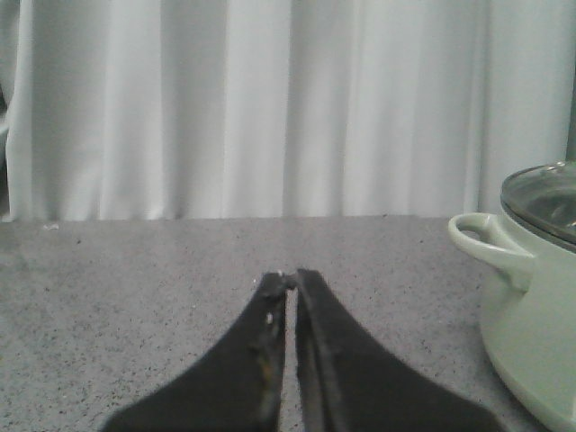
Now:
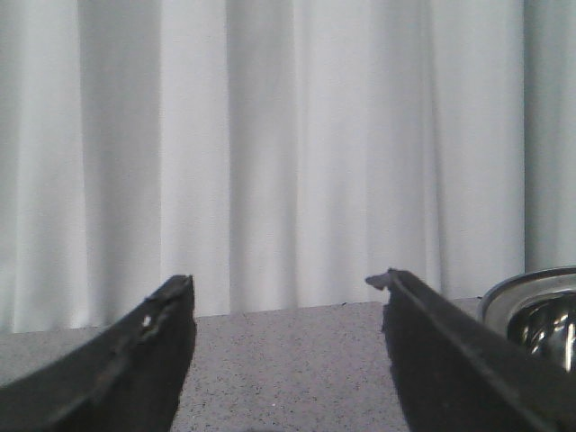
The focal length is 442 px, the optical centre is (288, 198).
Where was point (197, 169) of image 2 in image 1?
[258, 83]
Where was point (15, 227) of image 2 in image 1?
[102, 129]
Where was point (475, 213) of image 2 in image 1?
[519, 137]
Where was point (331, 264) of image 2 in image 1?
[376, 178]
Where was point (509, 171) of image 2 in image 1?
[558, 96]
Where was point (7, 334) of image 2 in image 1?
[96, 221]
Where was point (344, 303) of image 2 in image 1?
[385, 215]
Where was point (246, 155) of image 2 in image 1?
[303, 71]
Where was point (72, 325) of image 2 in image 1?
[149, 216]
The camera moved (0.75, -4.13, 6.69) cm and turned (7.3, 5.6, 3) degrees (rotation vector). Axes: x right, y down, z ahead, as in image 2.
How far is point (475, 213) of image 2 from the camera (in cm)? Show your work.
Same point in image 1: (519, 137)
Lens distortion: small
Without the rotation = (519, 137) rotated by (-7.3, -5.6, -3) degrees = (463, 185)
Disparity in y = 185 − 213 = -28 px
Pixels from centre = 185 − 198 = -13 px
Depth = (focal length × move down − pixels from centre × move ahead) ÷ disparity = (442 × (-4.13) − (-13) × 6.69) ÷ (-28) = (-1825.46 − (-86.97)) ÷ (-28) = -1738.49 ÷ (-28) = 62.1 cm
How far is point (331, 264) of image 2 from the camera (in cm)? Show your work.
Same point in image 1: (376, 178)
Lens distortion: small
Without the rotation = (376, 178) rotated by (-7.3, -5.6, -3) degrees = (332, 231)
Disparity in y = 231 − 264 = -33 px
Pixels from centre = 231 − 198 = 33 px
Depth = (focal length × move down − pixels from centre × move ahead) ÷ disparity = (442 × (-4.13) − 33 × 6.69) ÷ (-33) = (-1825.46 − 220.77) ÷ (-33) = -2046.23 ÷ (-33) = 62.0 cm
